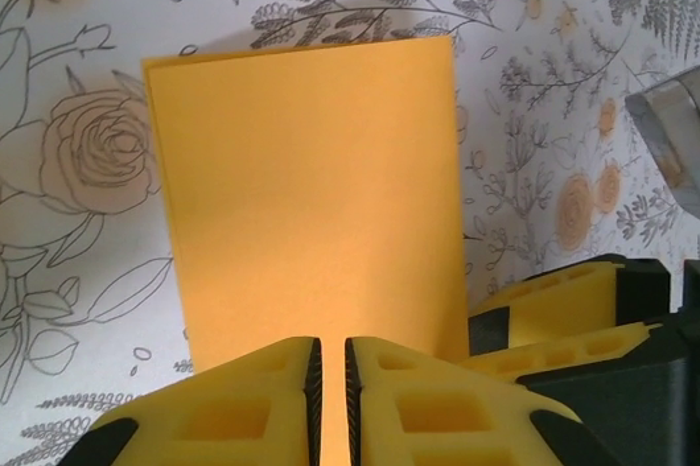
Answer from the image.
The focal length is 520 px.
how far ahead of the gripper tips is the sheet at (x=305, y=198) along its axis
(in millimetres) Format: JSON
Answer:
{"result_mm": 49}
